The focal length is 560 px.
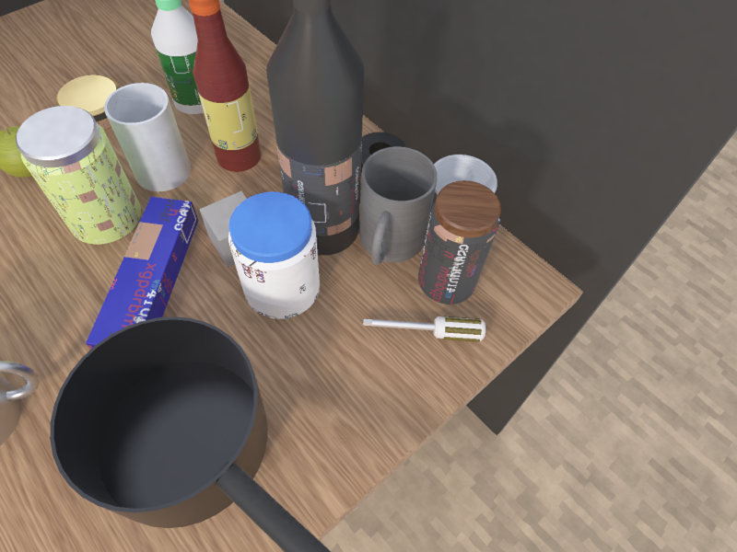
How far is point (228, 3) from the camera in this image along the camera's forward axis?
117.4cm

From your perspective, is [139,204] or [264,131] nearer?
[139,204]

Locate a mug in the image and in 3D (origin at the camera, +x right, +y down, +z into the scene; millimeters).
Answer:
(398, 216), at (32, -64, 599)

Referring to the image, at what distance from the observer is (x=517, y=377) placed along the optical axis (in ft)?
3.71

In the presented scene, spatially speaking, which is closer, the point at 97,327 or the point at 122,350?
the point at 122,350

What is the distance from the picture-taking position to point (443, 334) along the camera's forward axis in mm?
604

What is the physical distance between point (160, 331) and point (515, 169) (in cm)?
52.6

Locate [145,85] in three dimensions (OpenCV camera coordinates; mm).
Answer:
(-265, -227, 662)

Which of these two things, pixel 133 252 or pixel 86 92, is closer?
pixel 133 252

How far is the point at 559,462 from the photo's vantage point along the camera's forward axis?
4.414ft

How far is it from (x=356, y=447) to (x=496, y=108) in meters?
0.48

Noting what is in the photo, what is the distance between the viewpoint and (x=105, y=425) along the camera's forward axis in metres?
0.55

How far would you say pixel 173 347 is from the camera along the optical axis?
0.56 m

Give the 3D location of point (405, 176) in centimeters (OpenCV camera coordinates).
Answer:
(4.4, -11.8, 65.7)

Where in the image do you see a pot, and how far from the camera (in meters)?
[169,430], 0.552 meters

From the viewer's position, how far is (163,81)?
2.739 ft

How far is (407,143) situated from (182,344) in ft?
1.85

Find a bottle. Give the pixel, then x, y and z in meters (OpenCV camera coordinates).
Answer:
[224,90], at (-0.163, -0.210, 0.632)

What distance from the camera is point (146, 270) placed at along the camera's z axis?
2.007 feet

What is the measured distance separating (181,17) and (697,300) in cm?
154.1
